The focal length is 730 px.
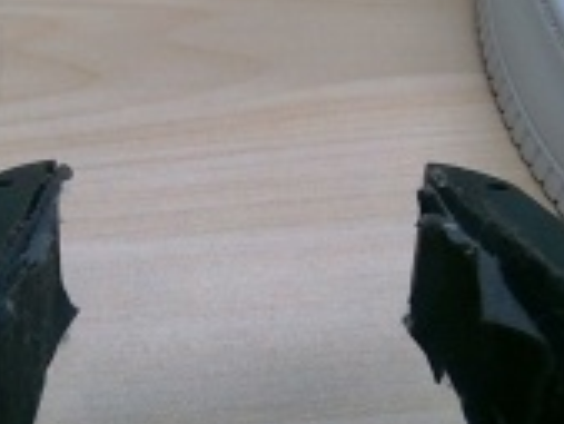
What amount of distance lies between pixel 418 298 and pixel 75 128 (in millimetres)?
93

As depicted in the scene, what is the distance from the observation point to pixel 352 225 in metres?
0.154

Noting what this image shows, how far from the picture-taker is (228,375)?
13.0cm

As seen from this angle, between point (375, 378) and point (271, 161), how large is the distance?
2.08 inches

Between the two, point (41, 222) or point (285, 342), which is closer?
point (41, 222)

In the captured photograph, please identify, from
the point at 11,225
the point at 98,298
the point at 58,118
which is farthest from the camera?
the point at 58,118

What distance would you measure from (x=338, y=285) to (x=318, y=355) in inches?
0.63

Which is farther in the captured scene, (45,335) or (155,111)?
(155,111)

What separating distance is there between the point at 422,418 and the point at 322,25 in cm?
10.6

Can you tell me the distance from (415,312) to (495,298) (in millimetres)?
21

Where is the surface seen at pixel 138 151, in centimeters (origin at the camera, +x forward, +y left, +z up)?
(15.9, 3.2, 1.3)

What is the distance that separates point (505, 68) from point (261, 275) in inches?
3.18

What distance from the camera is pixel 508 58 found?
0.583 ft

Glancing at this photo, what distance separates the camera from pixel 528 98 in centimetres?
16.9

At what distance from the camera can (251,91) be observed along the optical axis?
0.175 meters

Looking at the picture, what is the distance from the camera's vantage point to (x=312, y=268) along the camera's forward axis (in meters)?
0.146

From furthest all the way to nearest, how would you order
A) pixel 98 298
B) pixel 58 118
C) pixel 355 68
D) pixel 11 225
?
1. pixel 355 68
2. pixel 58 118
3. pixel 98 298
4. pixel 11 225

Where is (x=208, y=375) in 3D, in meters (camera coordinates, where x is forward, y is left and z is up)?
(0.129, 0.013, -0.029)

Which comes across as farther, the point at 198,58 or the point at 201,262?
the point at 198,58

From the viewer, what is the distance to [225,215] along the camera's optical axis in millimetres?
151

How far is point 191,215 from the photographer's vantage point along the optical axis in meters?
0.150

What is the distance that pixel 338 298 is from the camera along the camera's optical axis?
142mm

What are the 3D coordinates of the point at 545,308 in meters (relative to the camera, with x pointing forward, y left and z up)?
(0.078, -0.026, -0.010)
